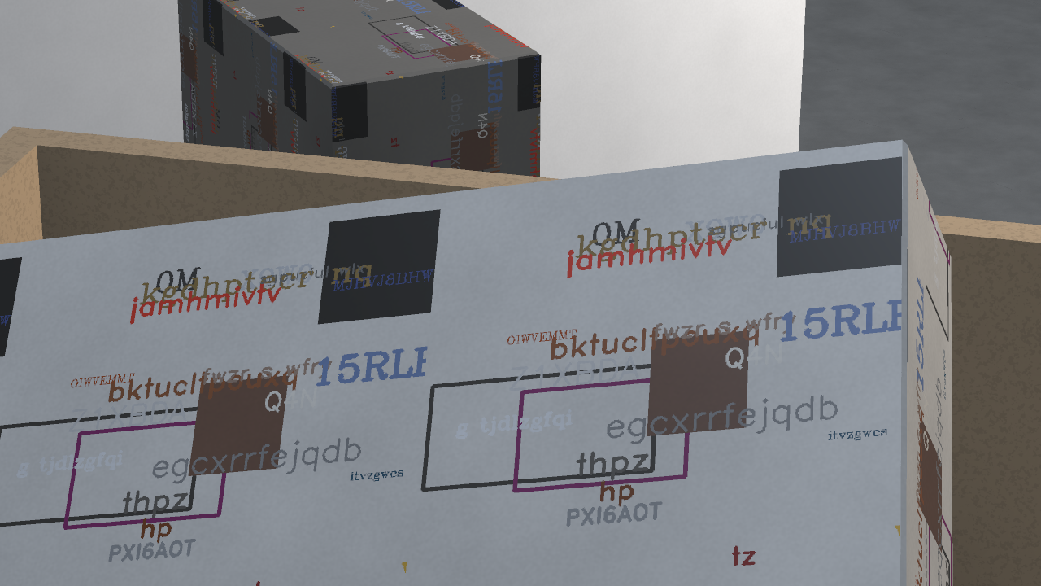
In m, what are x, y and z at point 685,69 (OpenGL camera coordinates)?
(0.057, 0.077, -1.002)

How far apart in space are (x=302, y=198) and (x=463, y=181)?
39 millimetres

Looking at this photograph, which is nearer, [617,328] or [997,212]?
[617,328]

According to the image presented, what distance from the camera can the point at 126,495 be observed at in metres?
0.530

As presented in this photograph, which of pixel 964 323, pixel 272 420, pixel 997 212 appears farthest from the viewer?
pixel 997 212

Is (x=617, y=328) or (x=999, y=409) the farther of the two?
(x=999, y=409)

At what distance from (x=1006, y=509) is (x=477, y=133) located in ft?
0.539

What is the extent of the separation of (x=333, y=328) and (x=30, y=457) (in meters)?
0.062

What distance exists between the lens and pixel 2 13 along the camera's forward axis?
0.851 metres

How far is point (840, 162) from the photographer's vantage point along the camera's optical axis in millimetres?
516

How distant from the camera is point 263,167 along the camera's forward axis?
684 mm

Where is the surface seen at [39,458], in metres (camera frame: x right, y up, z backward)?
(-0.089, -0.031, -0.540)

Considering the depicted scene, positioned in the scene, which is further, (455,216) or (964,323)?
(964,323)

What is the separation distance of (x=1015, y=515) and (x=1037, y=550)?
0.010 meters

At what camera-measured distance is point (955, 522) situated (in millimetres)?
677

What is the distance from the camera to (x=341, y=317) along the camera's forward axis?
0.534 meters

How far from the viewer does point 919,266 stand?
1.686 ft

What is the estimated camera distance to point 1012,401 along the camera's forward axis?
661 millimetres

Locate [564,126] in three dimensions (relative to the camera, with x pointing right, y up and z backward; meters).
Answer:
(0.015, 0.056, -0.981)

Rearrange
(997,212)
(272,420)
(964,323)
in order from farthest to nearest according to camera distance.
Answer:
(997,212) → (964,323) → (272,420)

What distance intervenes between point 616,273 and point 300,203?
0.590 ft

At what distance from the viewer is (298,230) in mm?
547

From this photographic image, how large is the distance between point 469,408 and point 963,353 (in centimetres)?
18.1
